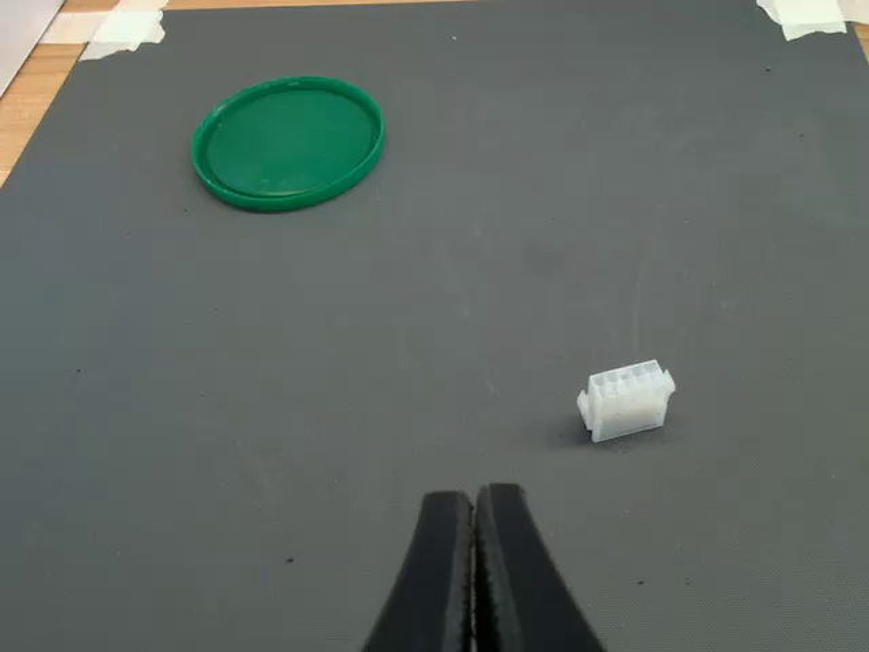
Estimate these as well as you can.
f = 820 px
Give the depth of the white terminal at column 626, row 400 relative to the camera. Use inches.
~10.3 in.
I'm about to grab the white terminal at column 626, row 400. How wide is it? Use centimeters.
~3.1 cm.
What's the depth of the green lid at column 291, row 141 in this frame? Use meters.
~0.383 m.
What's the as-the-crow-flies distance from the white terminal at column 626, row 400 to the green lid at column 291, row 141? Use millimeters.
~207 mm.
